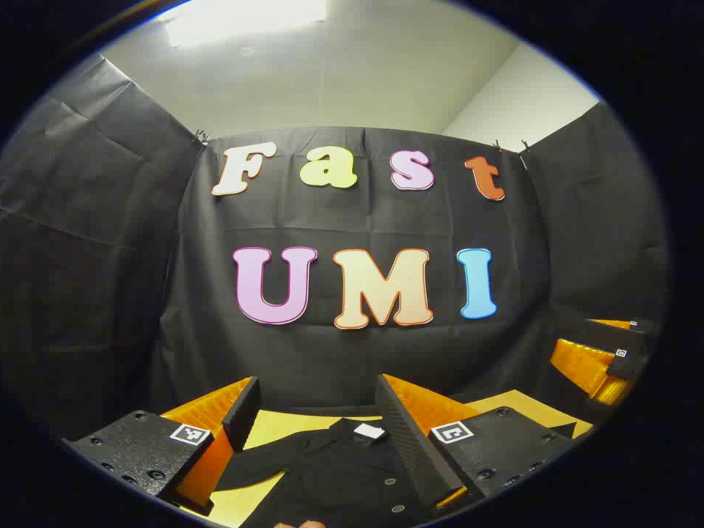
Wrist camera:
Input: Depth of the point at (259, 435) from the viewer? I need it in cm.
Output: 39.4 cm
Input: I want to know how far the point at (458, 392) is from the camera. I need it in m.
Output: 0.690 m
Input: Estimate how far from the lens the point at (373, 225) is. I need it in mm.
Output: 788 mm
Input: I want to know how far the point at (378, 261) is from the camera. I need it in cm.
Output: 75.1 cm
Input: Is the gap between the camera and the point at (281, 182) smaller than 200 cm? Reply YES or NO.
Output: YES
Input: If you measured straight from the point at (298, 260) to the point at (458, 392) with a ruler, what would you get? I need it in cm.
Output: 82.2 cm
